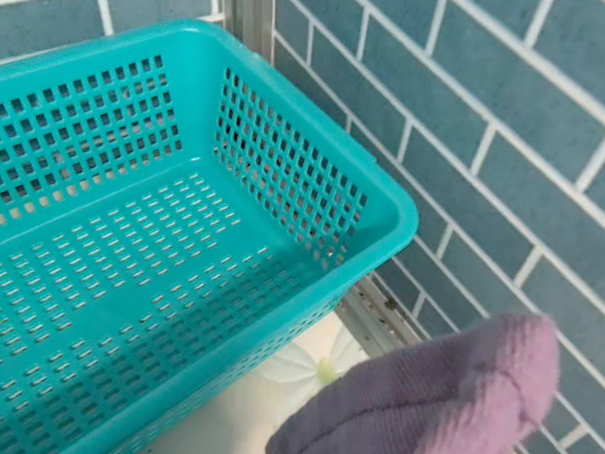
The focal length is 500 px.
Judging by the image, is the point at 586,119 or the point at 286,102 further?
the point at 286,102

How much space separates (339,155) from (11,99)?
0.225 meters

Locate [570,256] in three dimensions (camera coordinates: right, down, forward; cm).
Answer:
(15.9, 1.7, 28.1)

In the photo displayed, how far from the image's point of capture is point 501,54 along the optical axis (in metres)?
0.282

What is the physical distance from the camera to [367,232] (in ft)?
1.188

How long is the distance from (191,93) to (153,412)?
0.282 meters

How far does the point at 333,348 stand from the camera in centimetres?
38.7

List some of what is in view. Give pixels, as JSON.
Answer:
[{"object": "cuff", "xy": [425, 424]}]

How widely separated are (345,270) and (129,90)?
0.770 ft

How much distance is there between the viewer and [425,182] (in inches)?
14.58

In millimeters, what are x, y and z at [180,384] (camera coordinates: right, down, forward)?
(-58, 73, 247)

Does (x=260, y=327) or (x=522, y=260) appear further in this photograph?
(x=522, y=260)

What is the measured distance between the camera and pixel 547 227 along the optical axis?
0.946 feet

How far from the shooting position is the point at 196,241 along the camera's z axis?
44.0 centimetres

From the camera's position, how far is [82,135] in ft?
1.378

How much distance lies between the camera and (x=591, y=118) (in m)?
0.247

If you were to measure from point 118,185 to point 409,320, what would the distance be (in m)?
0.280
